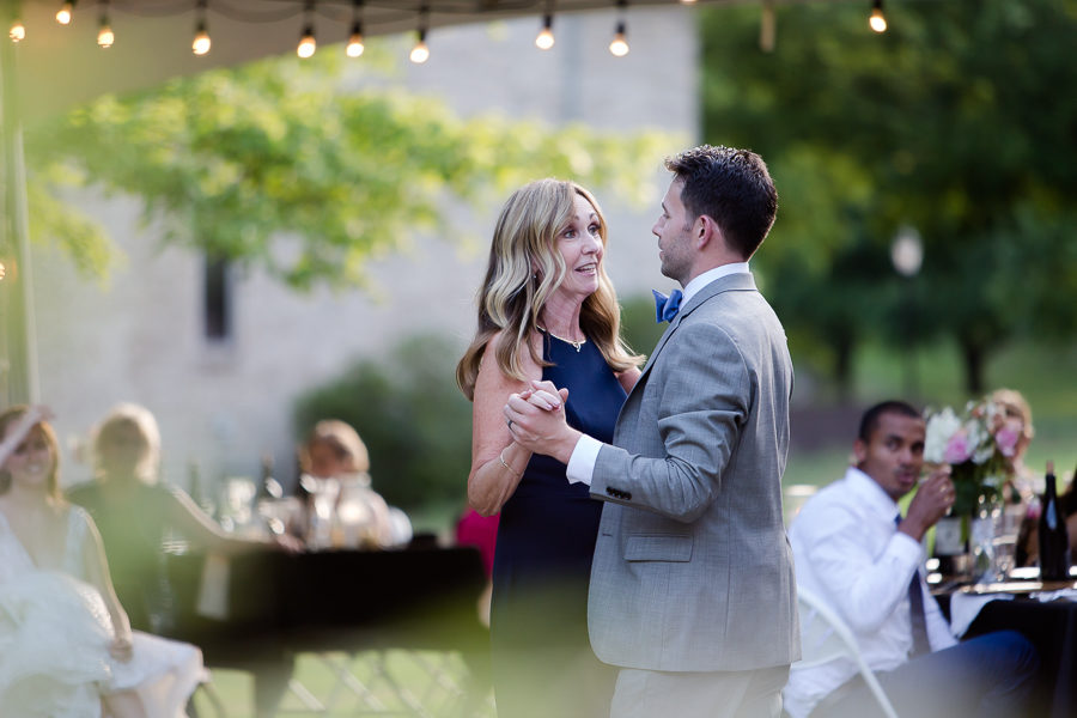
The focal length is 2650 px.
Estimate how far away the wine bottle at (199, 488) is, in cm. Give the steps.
Opposite edges: (187, 465), (216, 514)
Actual span ~ 31.6 cm
Span in the image = sqrt((216 - 187)**2 + (514 - 465)**2) = 57 px
Depth = focal length * actual span / span in the image = 2650 * 31.6 / 57 = 1469.1 cm
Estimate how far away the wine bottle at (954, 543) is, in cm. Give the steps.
Opposite edges: (952, 515), (951, 578)
Actual span ~ 25.4 cm
Span in the image = sqrt((952 - 951)**2 + (578 - 515)**2) = 63 px
Depth = focal length * actual span / span in the image = 2650 * 25.4 / 63 = 1068.4 cm
